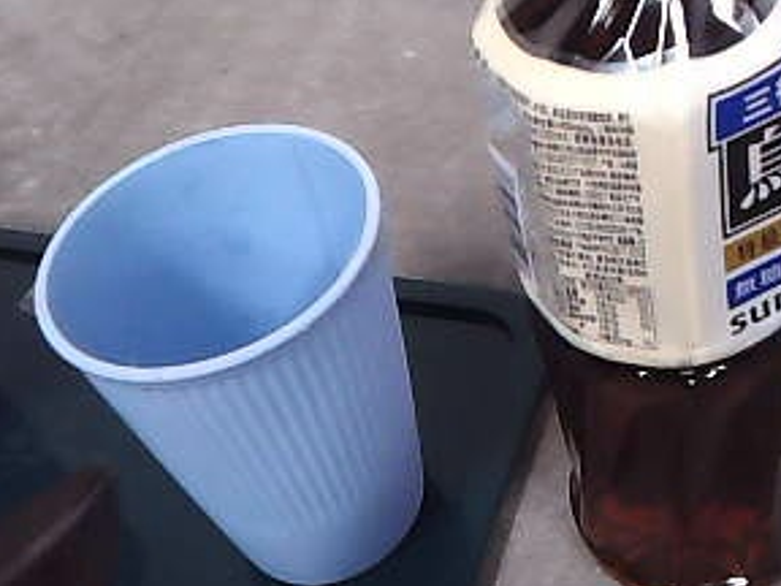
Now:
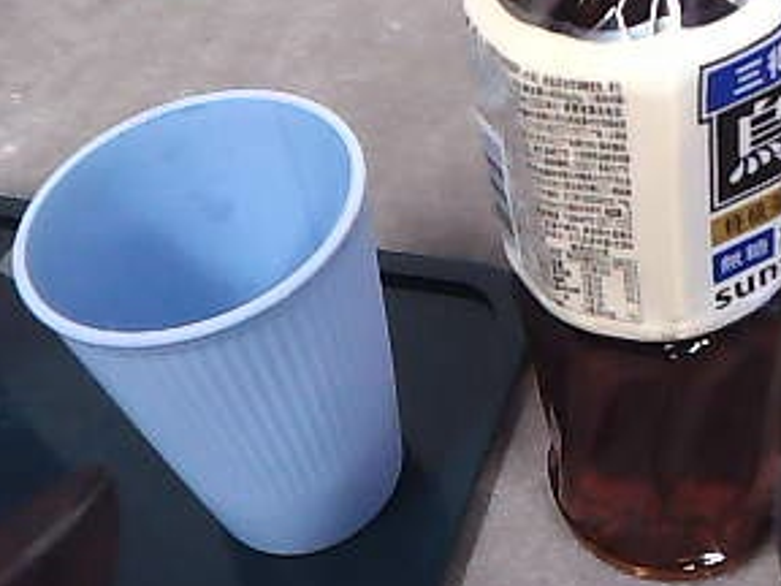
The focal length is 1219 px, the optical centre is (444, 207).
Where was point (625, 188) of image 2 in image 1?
[636, 217]
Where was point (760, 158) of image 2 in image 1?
[771, 184]
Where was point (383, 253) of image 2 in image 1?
[402, 282]
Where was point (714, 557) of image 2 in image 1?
[738, 582]
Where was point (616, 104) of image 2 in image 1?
[626, 134]
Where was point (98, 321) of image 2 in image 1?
[120, 357]
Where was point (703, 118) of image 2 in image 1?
[713, 145]
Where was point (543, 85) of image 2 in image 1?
[553, 117]
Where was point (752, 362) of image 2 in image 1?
[770, 385]
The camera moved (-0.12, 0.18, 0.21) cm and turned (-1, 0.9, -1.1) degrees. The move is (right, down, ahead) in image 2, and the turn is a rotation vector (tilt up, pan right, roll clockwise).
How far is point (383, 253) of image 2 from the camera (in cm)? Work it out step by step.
Same point in image 1: (402, 282)
Lens distortion: small
With the camera's turn undone = (402, 282) rotated by (1, -0.9, 1.1) degrees = (382, 260)
Disparity in y = 260 - 253 = 7 px, too small to triangulate
Depth ≈ 40.5 cm
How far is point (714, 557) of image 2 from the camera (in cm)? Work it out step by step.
Same point in image 1: (738, 582)
Lens distortion: small
With the camera's turn undone = (738, 582) rotated by (1, -0.9, 1.1) degrees = (709, 563)
Disparity in y = 563 - 557 = 6 px, too small to triangulate
Depth ≈ 30.7 cm
